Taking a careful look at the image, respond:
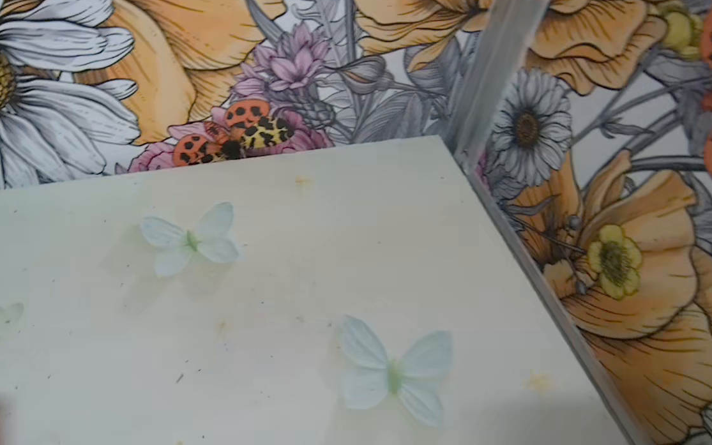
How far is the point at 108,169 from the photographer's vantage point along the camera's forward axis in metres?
0.490

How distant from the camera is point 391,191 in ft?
1.728

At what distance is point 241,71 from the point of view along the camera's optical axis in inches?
18.32

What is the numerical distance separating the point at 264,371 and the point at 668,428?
346mm

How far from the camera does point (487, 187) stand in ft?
1.982

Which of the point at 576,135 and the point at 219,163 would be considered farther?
the point at 219,163

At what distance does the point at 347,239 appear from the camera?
472mm

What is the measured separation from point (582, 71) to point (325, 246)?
0.290 meters

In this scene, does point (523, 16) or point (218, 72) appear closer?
point (218, 72)

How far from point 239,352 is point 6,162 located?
351mm

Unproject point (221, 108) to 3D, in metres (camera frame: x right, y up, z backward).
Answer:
(-0.160, 0.124, -0.487)

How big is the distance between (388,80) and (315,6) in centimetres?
13.5

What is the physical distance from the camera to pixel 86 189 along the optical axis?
0.458 meters

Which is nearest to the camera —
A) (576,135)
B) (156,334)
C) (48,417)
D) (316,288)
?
(48,417)

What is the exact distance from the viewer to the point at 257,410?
0.343 m

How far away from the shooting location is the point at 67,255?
401 millimetres

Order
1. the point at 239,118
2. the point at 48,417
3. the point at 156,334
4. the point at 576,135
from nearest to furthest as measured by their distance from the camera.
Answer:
1. the point at 48,417
2. the point at 156,334
3. the point at 576,135
4. the point at 239,118

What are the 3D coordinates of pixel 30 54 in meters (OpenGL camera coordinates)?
(-0.315, 0.152, -0.372)

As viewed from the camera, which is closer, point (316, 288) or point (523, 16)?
point (316, 288)

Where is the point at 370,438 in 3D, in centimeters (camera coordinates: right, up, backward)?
(0.8, -16.2, -34.6)

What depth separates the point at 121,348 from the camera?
352 mm

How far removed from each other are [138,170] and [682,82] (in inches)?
20.97

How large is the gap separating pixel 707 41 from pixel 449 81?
26.1cm
